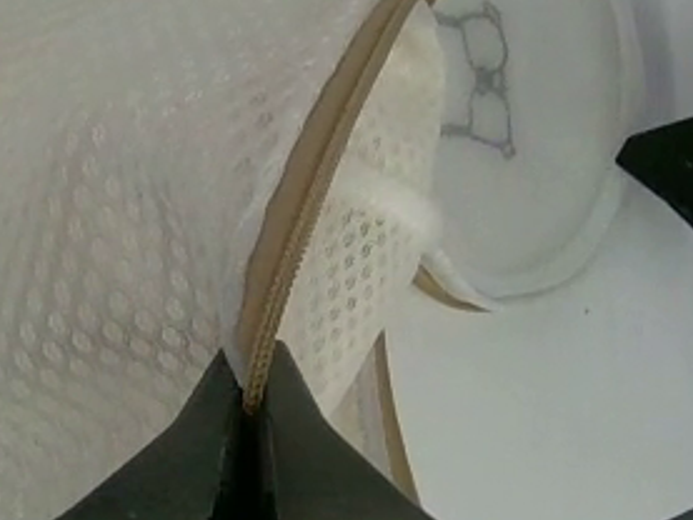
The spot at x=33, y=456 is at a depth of 6.7 in.
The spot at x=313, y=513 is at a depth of 3.4 in.
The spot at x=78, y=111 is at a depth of 6.5 in.
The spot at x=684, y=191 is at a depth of 13.9 in.
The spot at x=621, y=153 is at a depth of 14.7 in.
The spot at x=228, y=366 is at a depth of 5.2 in.
